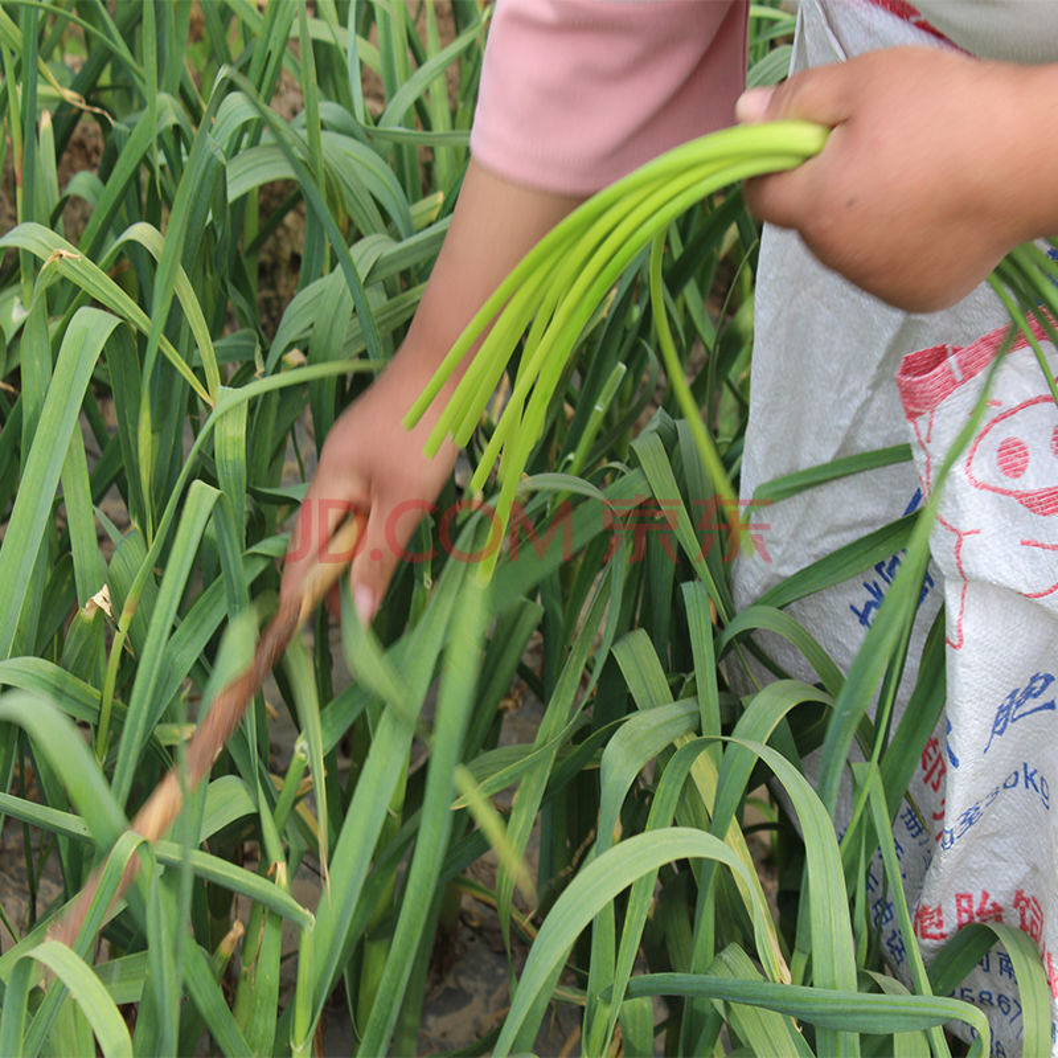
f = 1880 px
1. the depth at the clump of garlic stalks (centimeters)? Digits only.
82.5
